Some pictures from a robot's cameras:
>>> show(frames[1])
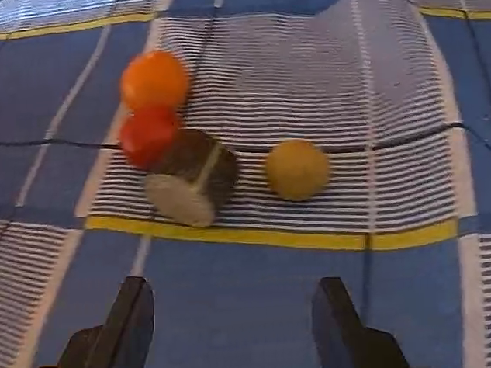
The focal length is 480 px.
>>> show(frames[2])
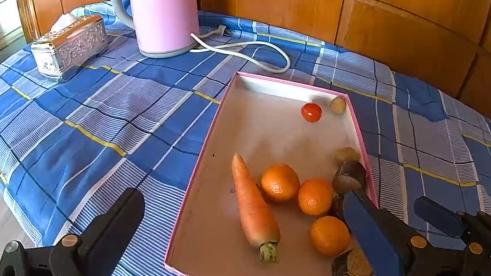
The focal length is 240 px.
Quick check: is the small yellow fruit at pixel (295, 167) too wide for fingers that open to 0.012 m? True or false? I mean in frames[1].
true
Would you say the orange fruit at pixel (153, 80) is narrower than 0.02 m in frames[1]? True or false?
false
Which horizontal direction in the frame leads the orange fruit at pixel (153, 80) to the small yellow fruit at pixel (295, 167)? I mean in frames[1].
right
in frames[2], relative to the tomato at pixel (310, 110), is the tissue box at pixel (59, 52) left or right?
left
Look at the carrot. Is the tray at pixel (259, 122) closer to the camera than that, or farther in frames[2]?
farther
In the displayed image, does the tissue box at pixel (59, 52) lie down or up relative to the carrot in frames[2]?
up
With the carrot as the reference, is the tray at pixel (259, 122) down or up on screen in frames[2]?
up
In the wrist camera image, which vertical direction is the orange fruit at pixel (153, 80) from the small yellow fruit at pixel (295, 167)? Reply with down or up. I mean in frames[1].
up
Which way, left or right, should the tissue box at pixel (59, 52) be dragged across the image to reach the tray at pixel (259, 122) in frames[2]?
right
